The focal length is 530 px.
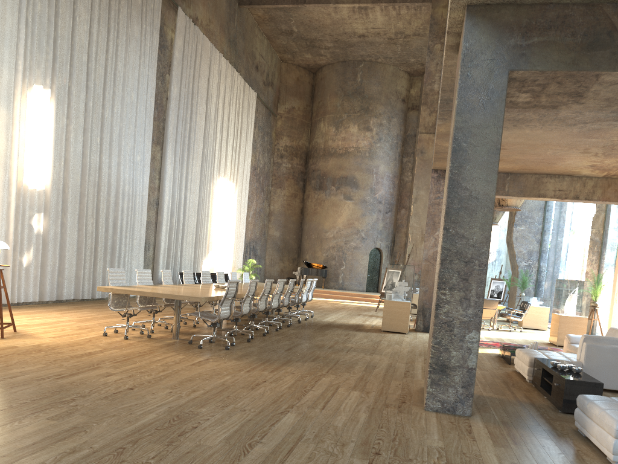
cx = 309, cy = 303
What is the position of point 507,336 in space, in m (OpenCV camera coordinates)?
(5.03, 0.83, 13.42)

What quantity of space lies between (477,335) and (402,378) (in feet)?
6.01

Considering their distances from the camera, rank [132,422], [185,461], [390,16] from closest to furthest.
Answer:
[185,461] < [132,422] < [390,16]

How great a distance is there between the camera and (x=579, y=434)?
189 inches

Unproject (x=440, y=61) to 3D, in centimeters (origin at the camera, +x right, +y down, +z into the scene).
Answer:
(472, -870, 1905)

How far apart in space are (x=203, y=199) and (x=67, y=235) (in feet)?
24.4

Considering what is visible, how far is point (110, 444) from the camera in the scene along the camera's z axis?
3.53m

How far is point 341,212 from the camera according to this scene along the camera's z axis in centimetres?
2643

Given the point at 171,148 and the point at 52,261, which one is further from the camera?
the point at 171,148

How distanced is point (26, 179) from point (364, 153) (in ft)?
60.4

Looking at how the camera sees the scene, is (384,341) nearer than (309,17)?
Yes

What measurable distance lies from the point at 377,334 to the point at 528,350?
4033mm

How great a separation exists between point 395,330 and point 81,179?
7992mm

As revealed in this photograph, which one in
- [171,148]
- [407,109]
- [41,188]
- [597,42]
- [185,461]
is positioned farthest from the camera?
[407,109]

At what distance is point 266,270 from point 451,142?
75.0 ft

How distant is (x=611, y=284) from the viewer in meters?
23.2

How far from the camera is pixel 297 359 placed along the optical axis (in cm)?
746

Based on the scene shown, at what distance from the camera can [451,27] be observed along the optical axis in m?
5.41

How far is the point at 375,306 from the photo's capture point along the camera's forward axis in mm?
21068

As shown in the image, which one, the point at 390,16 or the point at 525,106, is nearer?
the point at 525,106

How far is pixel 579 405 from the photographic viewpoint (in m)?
4.86

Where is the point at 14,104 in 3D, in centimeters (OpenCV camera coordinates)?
(-560, -379, 1007)

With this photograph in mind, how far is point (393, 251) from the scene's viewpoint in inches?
1094
